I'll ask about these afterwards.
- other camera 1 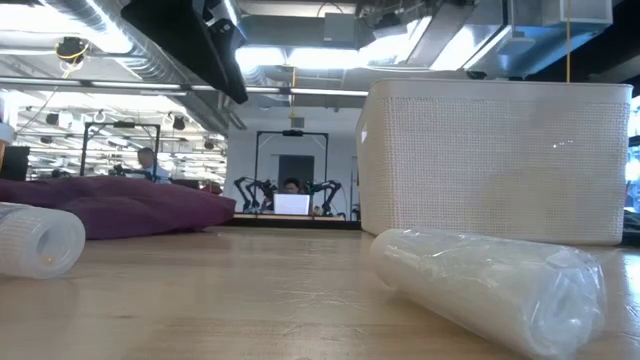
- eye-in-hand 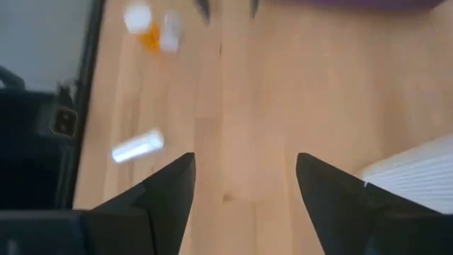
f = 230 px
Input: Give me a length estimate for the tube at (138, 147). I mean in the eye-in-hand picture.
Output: Approximately 81 millimetres
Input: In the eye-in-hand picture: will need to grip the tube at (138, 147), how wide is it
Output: Approximately 31 millimetres
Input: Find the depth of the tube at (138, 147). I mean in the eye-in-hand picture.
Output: Approximately 337 millimetres
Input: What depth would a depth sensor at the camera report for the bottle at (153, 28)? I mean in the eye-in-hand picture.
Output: Approximately 364 millimetres
